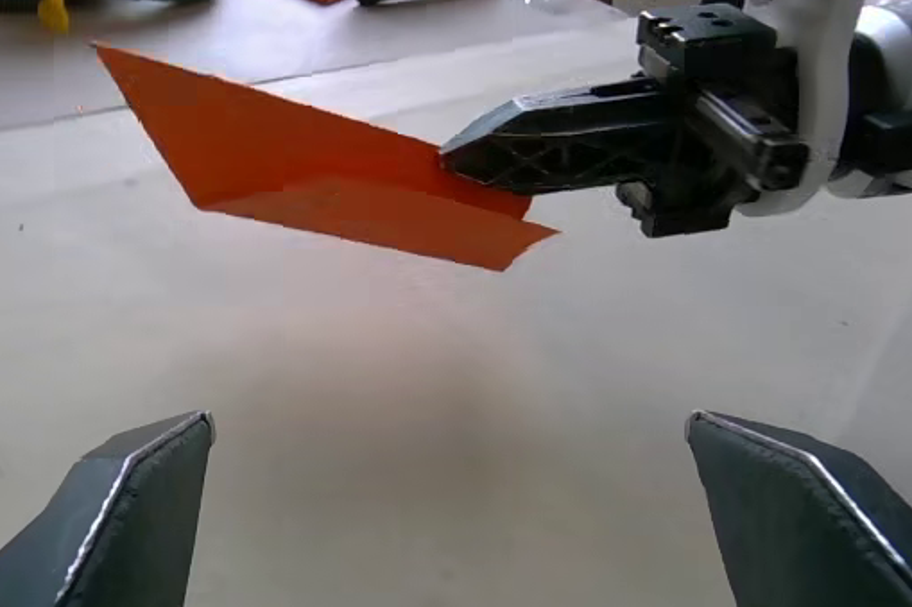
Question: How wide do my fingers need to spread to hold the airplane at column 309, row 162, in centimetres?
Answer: 3.6

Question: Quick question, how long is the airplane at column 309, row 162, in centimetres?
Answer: 12.9

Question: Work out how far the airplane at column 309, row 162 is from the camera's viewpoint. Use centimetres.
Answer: 19.9

